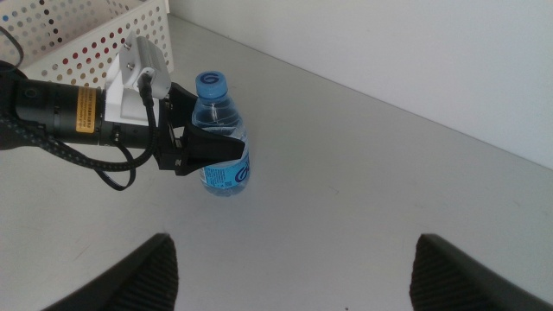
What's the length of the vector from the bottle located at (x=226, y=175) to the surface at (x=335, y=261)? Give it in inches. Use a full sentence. Measured point to point, the bottle located at (x=226, y=175) and the surface at (x=335, y=261) are 6.6 inches apart.
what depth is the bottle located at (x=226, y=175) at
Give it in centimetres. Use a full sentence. The bottle located at (x=226, y=175) is at a depth of 48.7 centimetres.
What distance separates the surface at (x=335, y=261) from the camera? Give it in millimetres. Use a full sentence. Measured from the camera, the surface at (x=335, y=261) is 464 millimetres away.
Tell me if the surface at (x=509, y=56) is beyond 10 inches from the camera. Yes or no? yes
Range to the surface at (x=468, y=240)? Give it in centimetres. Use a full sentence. The surface at (x=468, y=240) appears at a camera distance of 48.5 centimetres.
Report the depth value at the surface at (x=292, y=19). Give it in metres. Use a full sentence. The estimated depth of the surface at (x=292, y=19) from the camera is 0.662 metres.
